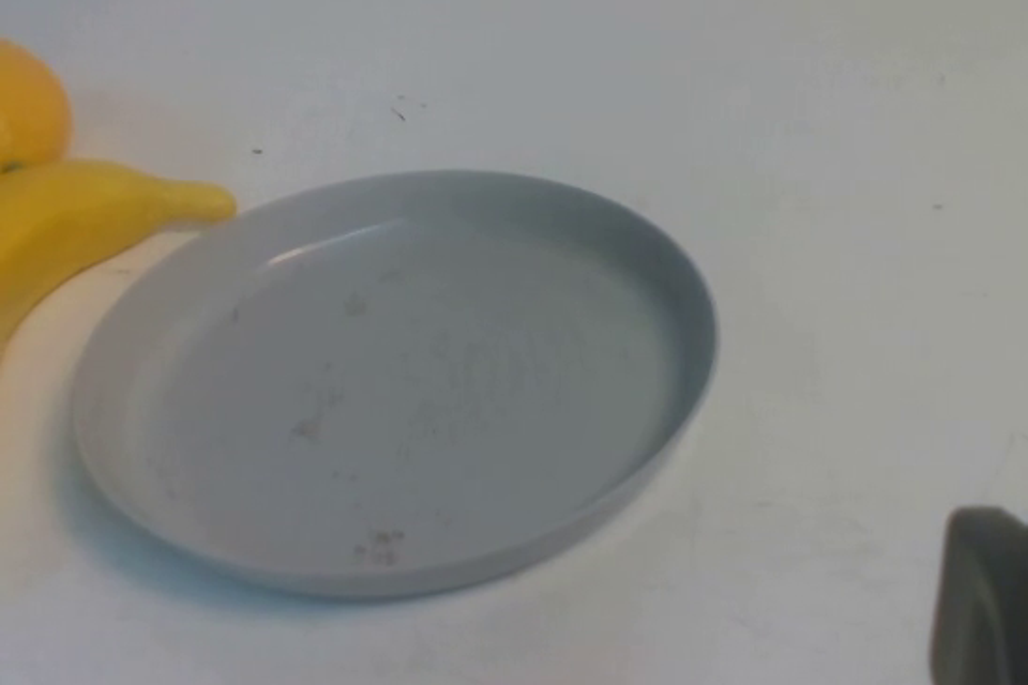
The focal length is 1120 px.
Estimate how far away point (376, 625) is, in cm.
27.3
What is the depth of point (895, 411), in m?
0.33
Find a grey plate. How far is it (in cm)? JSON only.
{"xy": [393, 380], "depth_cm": 33.7}
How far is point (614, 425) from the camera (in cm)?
32.0
